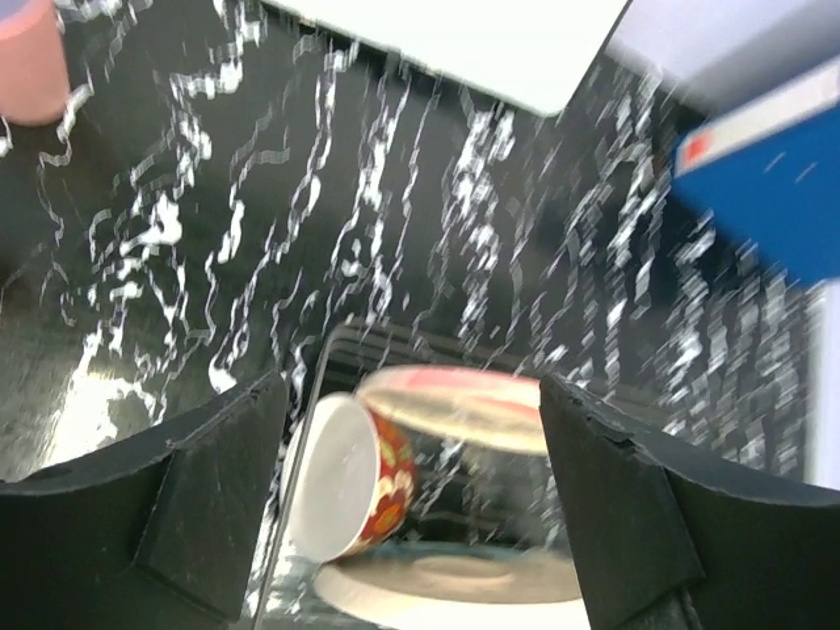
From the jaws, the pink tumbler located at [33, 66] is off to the left as seen in the photo.
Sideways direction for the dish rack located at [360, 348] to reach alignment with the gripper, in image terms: right.
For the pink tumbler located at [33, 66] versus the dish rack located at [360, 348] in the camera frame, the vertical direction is up.
